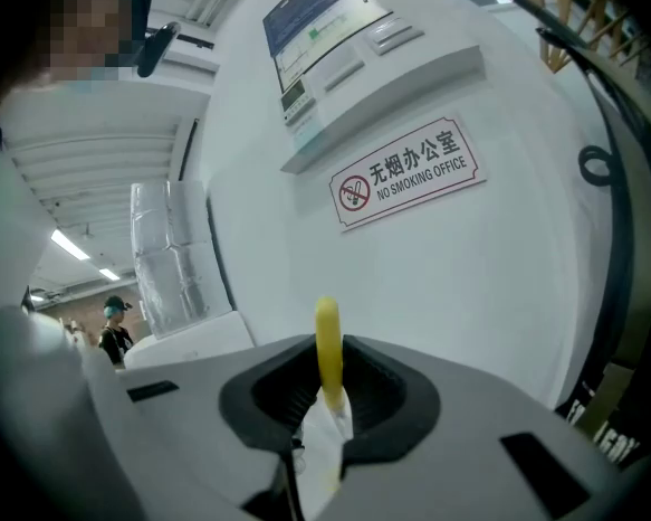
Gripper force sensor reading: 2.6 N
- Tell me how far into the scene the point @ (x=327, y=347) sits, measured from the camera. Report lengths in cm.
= 8.9
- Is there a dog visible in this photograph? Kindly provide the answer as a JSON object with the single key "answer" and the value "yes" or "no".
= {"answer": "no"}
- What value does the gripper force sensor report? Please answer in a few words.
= 2.6 N
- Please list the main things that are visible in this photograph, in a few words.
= Black gripper jaws, yellow-tipped object, wall sign, wrapped stack, people, ceiling lights
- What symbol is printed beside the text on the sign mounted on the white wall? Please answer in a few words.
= A crossed-out cigarette in a red circle
